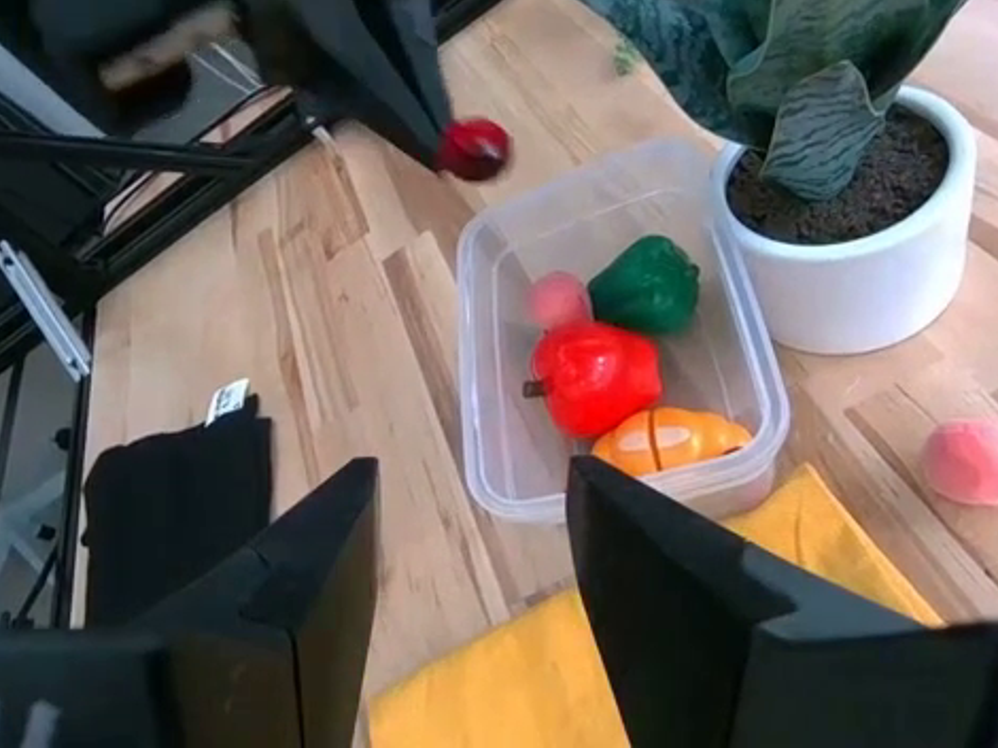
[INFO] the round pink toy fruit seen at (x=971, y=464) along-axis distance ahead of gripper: 12.6 centimeters
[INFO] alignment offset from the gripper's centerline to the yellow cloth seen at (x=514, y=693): 3.1 centimeters to the right / 18.2 centimeters down
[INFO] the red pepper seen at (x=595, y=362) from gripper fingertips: 22.2 centimeters
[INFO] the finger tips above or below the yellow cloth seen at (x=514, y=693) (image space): above
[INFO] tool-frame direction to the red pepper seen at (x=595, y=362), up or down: down
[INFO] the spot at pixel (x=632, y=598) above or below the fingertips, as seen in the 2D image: below
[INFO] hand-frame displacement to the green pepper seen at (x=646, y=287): 10.1 centimeters to the right / 2.7 centimeters down / 23.5 centimeters forward
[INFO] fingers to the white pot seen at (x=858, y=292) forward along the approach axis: 17.3 centimeters
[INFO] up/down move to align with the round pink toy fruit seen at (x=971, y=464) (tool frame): 6.5 centimeters down
